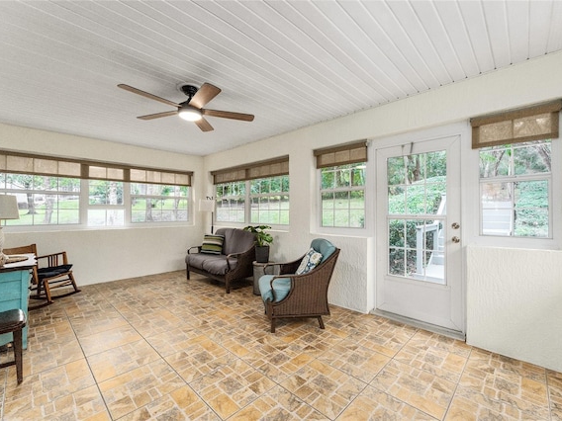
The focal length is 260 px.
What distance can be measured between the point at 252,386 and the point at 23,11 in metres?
3.07

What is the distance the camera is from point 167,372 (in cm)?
214

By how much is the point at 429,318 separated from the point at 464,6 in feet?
9.80

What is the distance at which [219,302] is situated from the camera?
375 centimetres

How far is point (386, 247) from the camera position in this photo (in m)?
3.39

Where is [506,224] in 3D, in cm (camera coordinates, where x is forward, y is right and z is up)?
(256, 224, -14)

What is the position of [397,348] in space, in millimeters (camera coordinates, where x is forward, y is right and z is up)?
(2530, 1143, -1357)

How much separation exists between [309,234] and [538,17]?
10.3 ft

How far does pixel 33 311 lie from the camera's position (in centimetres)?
340

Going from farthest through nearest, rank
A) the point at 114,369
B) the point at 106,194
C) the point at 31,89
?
the point at 106,194 → the point at 31,89 → the point at 114,369

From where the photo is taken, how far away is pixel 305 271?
316 cm

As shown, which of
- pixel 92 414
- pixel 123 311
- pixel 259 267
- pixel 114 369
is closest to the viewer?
pixel 92 414

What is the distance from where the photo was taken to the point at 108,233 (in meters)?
4.86

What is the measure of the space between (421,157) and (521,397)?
236 centimetres

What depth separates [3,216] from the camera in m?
2.54

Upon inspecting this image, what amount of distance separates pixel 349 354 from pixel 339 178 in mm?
2358

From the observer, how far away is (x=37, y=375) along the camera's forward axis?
2080 millimetres

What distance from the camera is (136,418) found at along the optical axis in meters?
1.65

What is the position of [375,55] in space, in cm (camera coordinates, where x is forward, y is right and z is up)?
(223, 82, 135)

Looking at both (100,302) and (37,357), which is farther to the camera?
(100,302)

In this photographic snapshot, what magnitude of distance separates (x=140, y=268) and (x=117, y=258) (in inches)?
19.6

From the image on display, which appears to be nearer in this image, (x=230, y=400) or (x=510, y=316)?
(x=230, y=400)

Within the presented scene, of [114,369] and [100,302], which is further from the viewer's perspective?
[100,302]
